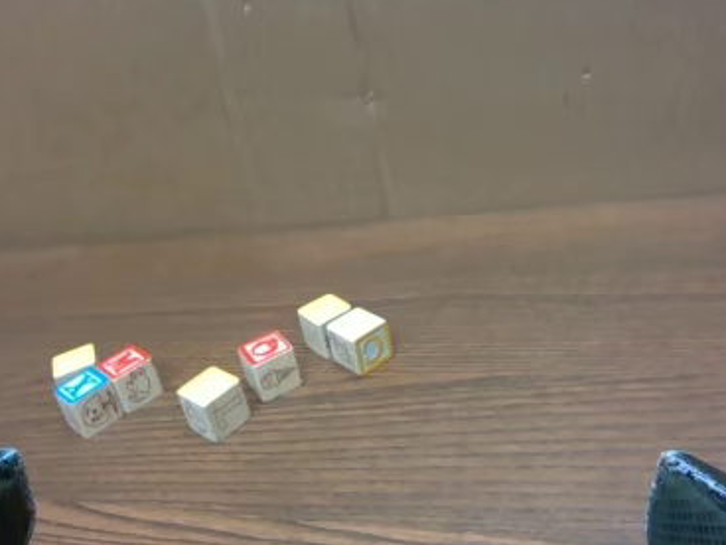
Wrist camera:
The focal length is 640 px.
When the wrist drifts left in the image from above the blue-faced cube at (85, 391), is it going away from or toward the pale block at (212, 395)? away from
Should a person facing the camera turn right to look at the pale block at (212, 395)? yes
